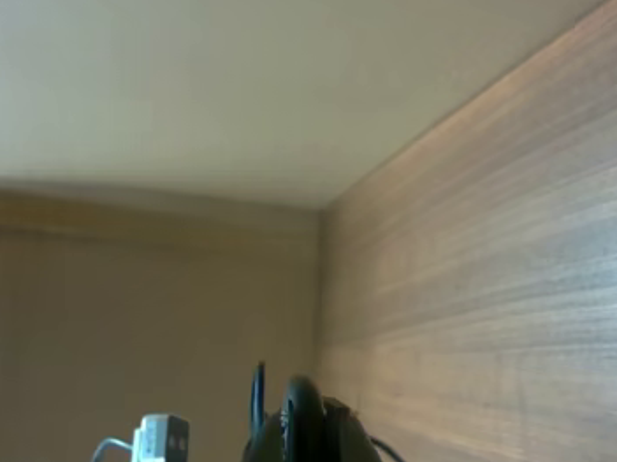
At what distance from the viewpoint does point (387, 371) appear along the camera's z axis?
2.624 ft

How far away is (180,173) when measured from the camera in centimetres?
99.5

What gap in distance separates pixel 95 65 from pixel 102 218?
52.1cm

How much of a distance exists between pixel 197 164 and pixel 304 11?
0.482m

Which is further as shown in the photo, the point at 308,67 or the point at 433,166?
the point at 433,166

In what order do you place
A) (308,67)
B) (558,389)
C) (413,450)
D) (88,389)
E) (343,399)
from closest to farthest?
(558,389) < (308,67) < (413,450) < (343,399) < (88,389)

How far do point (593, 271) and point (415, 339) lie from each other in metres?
0.320

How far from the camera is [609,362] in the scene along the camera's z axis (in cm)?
41.6

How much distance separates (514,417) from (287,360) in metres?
0.654

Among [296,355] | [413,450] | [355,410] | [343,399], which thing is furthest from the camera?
[296,355]

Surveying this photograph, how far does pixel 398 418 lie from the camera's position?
0.753m

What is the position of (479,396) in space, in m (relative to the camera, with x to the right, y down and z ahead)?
(0.173, 0.168, 0.575)

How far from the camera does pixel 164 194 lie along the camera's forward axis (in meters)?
1.123

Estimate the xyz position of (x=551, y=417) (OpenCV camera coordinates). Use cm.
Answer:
(20.3, 15.5, 47.1)

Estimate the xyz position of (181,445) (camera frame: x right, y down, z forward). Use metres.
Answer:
(-0.106, 0.181, 0.481)

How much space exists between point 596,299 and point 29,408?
3.151 ft

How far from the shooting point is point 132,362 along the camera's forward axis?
41.78 inches

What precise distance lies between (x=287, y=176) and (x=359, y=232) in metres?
0.157

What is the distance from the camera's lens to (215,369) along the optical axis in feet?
3.570

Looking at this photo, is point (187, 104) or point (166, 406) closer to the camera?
point (187, 104)

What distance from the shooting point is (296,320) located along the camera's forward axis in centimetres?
114.2

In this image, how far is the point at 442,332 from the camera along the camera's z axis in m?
0.664
